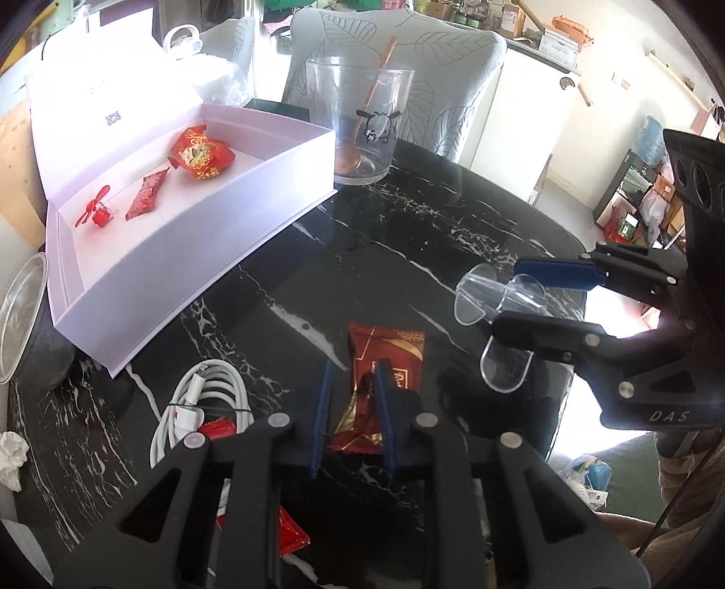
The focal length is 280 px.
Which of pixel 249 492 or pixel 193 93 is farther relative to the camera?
pixel 193 93

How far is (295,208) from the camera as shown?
19.8 cm

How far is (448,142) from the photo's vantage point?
40.2 cm

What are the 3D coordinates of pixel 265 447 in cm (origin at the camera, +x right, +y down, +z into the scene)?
(-2.4, 4.2, 6.4)

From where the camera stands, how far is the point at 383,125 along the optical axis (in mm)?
185

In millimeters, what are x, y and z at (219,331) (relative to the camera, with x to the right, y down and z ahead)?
(-77, 23, 147)

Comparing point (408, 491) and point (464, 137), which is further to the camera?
point (464, 137)

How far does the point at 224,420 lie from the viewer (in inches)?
4.43

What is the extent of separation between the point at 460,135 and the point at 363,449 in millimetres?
466

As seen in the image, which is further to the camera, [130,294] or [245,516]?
[130,294]

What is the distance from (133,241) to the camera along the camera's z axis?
181 millimetres

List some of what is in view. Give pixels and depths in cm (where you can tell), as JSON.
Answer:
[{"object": "small red fan", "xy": [97, 215]}, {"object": "metal bowl", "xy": [22, 317]}, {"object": "red sachet", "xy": [290, 534]}, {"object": "open white box", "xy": [181, 217], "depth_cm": 12.0}, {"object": "black marble table", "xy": [408, 235], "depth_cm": 20.4}, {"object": "coiled white cable", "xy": [204, 403]}]

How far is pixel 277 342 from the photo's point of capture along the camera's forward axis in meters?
0.147

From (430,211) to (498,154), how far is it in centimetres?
146.0

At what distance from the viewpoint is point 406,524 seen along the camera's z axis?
95 millimetres

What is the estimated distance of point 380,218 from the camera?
0.213 meters

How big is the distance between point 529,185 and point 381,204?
59.97 inches

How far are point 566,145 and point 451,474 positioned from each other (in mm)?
2696
